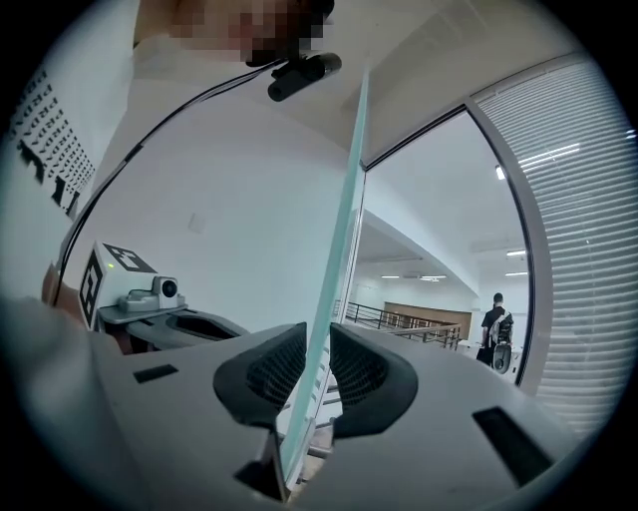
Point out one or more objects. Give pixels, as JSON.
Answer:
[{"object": "glass door", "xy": [343, 220]}]

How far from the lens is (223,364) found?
0.05 m
